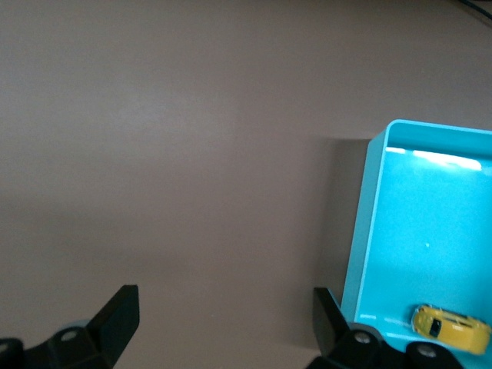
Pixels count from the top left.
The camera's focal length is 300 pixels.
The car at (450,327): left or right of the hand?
right
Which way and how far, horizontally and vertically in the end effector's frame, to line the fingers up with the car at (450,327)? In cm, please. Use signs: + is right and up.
[+30.4, -17.3]
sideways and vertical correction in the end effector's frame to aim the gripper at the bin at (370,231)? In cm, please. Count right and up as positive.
[+16.6, -2.1]
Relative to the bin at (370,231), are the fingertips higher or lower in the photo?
lower
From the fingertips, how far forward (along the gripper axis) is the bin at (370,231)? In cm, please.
20.4
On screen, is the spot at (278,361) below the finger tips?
yes
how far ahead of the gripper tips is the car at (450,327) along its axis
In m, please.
0.237
